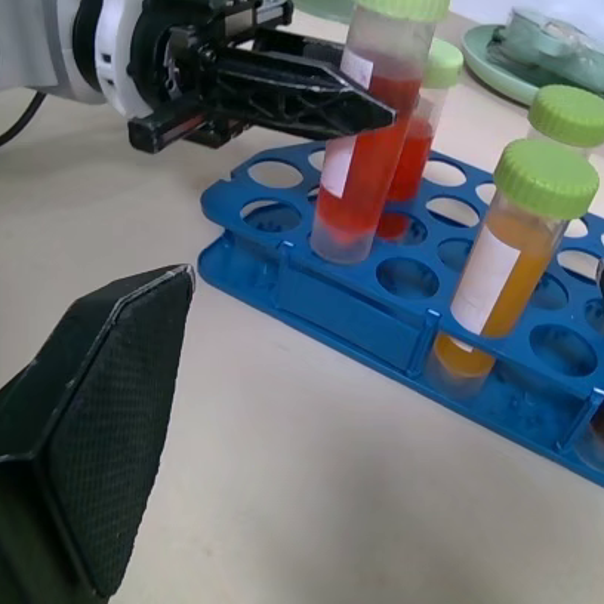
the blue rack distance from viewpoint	25.4 cm
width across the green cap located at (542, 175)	3.3 cm
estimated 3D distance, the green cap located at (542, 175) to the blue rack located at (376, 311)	9.3 cm
